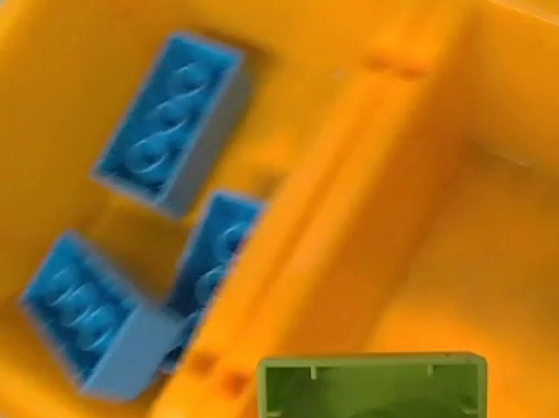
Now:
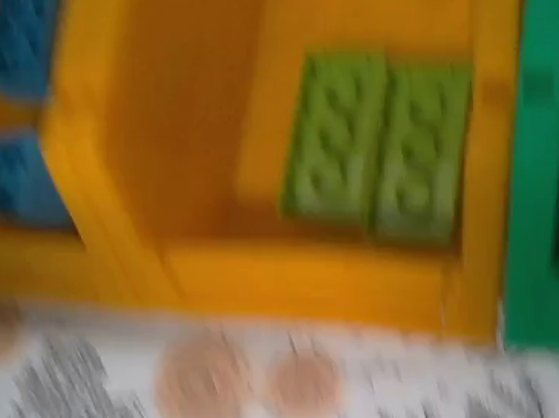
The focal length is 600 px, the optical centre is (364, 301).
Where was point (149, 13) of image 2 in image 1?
[337, 287]
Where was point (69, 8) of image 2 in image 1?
[251, 258]
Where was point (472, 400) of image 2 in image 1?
out of view
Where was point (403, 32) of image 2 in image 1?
out of view
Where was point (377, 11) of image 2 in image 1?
out of view
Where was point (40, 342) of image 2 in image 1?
out of view
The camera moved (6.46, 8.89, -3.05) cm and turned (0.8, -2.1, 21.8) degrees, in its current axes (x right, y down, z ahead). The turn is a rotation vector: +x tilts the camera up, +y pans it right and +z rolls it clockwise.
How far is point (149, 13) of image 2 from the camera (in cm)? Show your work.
In image 1: (337, 287)
Lens distortion: small
Without the rotation = (337, 287) rotated by (-0.8, 2.1, -21.8) degrees = (357, 302)
Parallax in y = 302 − 13 = 289 px
Pixels from centre = 302 − 301 = 1 px
Depth = (focal length × move down − pixels from centre × move ahead) ÷ parallax = (600 × 8.89 − 1 × (-3.05)) ÷ 289 = (5334 − (-3.05)) ÷ 289 = 5337.05 ÷ 289 = 18.5 cm
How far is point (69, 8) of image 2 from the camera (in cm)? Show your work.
In image 1: (251, 258)
Lens distortion: small
Without the rotation = (251, 258) rotated by (-0.8, 2.1, -21.8) degrees = (267, 307)
Parallax in y = 307 − 8 = 299 px
Pixels from centre = 307 − 301 = 6 px
Depth = (focal length × move down − pixels from centre × move ahead) ÷ parallax = (600 × 8.89 − 6 × (-3.05)) ÷ 299 = (5334 − (-18.3)) ÷ 299 = 5352.3 ÷ 299 = 17.9 cm
